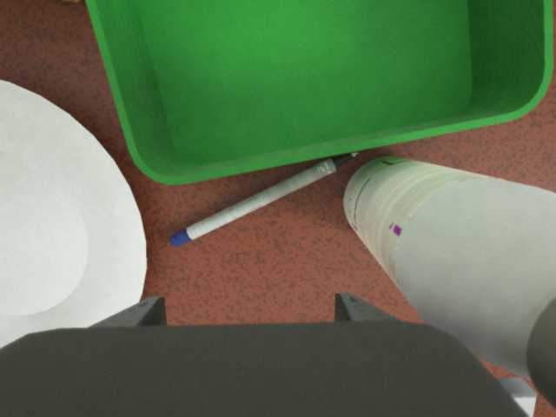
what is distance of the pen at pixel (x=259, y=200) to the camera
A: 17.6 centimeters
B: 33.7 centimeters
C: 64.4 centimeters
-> A
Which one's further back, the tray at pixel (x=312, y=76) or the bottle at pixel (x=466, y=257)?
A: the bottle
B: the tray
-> B
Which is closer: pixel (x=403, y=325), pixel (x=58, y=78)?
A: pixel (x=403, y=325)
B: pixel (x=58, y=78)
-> A
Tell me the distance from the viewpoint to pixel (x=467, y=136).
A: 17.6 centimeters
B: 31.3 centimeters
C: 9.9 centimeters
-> A
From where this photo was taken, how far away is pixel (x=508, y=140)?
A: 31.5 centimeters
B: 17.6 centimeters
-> B
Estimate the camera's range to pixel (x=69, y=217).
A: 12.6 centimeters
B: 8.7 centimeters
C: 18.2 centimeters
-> C
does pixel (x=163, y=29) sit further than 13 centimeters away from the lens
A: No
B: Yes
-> B
